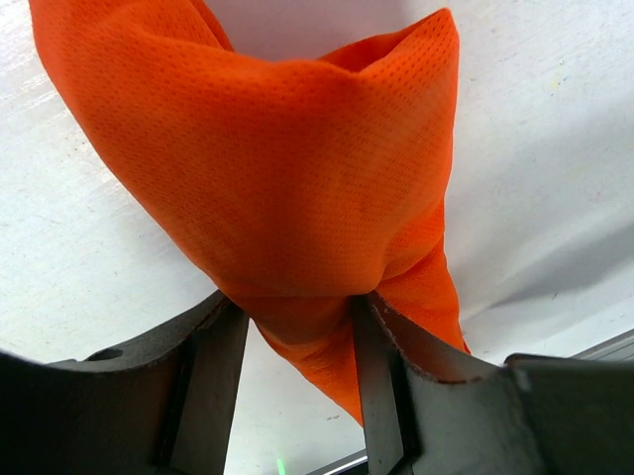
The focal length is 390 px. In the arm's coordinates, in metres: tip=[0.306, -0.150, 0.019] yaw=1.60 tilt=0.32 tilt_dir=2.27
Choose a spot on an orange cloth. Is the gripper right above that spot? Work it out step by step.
Orange cloth: at (295, 175)
Going straight down, the gripper lands at: (300, 286)
Error right in the picture ≈ -0.005 m
Error up in the picture ≈ 0.065 m
Picture right, in the arm's axes = (cos(yaw), sin(yaw)) = (cos(1.60), sin(1.60)) = (-0.029, 1.000)
Picture up, in the arm's axes = (-sin(yaw), cos(yaw)) = (-1.000, -0.029)
Move = error right * picture right + error up * picture up = -0.005 * (-0.029, 1.000) + 0.065 * (-1.000, -0.029) = (-0.065, -0.007) m
New position = tip + move = (0.306, -0.150) + (-0.065, -0.007) = (0.241, -0.157) m
Distance to move = sqrt((-0.065)^2 + (-0.007)^2) = 0.065 m
Lined up (within 0.02 m)? 0.065 >= 0.02, so no
